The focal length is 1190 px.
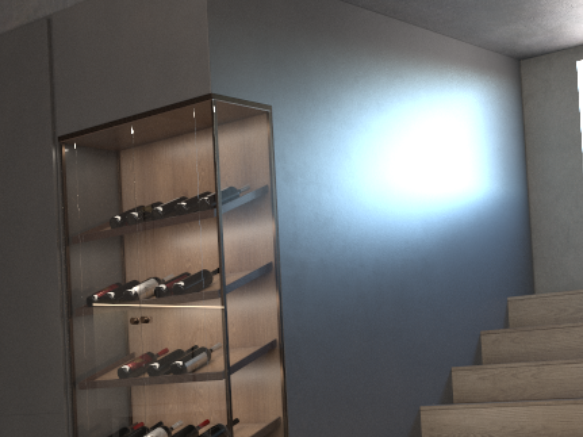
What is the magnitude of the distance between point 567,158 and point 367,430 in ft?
6.83

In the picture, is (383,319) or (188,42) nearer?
(188,42)

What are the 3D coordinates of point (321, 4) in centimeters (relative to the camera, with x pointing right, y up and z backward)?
(14, 95, -546)

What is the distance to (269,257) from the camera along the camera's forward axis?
4980 mm

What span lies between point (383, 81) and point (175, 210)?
4.36 feet

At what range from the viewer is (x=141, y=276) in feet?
16.7

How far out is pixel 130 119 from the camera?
5193 mm

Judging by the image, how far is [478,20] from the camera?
5.95 m

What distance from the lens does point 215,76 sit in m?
4.89

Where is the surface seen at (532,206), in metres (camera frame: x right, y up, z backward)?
(1.33, 0.07, -6.58)

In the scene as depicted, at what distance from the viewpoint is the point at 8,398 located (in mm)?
5626

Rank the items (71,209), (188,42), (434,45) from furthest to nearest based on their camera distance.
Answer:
1. (434,45)
2. (71,209)
3. (188,42)

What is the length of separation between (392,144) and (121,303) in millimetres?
1514

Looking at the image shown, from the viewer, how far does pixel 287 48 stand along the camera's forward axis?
5243 millimetres

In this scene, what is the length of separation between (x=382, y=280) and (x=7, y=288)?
69.1 inches

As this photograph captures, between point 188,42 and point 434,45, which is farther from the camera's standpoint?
point 434,45

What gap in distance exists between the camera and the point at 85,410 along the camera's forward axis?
5290 millimetres

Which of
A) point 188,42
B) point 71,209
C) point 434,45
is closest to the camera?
point 188,42

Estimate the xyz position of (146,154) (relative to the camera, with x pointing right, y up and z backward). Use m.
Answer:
(-0.60, 0.26, -5.12)

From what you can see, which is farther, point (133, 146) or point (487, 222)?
point (487, 222)

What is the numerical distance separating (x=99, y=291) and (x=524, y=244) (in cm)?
244

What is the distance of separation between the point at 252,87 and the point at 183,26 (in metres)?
0.37

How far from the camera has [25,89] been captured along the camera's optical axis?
223 inches
